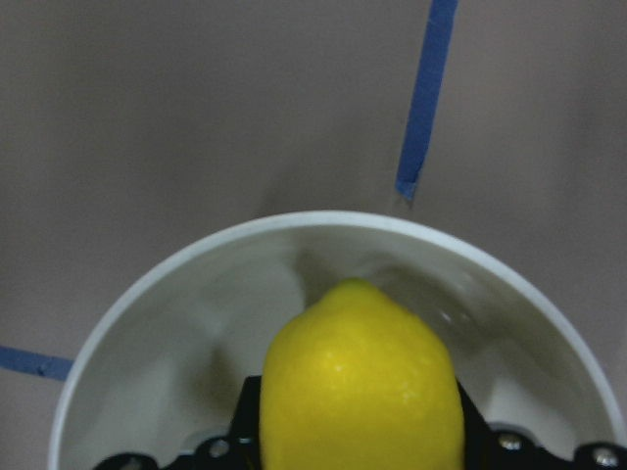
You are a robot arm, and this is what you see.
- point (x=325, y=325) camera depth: 14 cm.
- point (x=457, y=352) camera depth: 17 cm.
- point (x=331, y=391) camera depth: 13 cm.
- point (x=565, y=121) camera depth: 17 cm.
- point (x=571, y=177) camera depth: 17 cm.
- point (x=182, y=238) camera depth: 19 cm.
